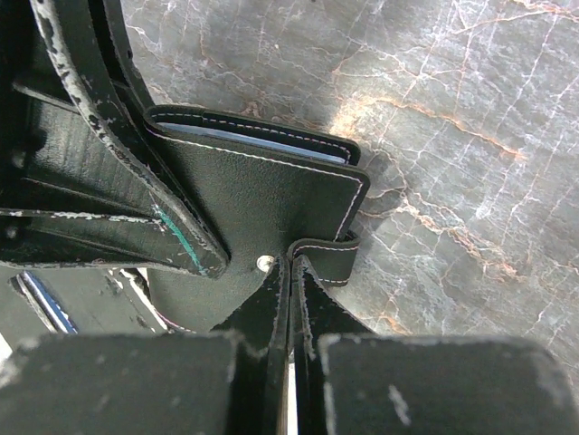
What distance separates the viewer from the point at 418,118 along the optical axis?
6.17 inches

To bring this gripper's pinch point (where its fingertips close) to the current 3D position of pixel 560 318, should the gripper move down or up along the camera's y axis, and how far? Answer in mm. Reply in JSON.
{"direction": "down", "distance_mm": 21}

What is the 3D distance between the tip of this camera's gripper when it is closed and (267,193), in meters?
0.03

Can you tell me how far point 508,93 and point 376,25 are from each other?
5.8 cm

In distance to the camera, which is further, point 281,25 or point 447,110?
point 281,25

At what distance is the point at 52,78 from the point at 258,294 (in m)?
0.08

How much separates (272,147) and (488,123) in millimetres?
83

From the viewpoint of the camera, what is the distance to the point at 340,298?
17.7cm

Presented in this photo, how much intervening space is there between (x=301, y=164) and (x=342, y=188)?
0.02 meters

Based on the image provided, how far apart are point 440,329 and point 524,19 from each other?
0.12 meters

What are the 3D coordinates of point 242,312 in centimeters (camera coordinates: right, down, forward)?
(-1.1, 2.2, 9.1)

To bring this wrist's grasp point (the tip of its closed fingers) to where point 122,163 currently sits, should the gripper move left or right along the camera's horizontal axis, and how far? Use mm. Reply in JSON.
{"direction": "left", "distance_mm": 49}

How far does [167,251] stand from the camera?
151 millimetres

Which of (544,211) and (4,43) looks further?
(544,211)

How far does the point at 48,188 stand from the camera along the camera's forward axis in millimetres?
126

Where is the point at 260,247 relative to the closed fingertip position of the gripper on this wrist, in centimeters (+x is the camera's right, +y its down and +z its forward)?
(-1.2, -0.5, 0.5)

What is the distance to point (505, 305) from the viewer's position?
0.15 meters

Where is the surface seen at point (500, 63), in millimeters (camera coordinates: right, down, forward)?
(79, -57, 144)

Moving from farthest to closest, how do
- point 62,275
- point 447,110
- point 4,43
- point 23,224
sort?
point 62,275 > point 447,110 > point 23,224 > point 4,43

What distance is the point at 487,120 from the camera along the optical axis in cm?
14.7

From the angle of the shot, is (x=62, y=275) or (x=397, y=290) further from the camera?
(x=62, y=275)

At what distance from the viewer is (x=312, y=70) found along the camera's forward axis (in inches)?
6.73

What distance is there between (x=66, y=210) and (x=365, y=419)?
0.12 metres

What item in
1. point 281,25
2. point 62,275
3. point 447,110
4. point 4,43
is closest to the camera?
point 4,43

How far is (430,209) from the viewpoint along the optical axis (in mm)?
158

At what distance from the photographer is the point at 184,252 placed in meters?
0.15

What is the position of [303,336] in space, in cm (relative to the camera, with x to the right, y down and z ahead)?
(0.3, 2.3, 7.6)
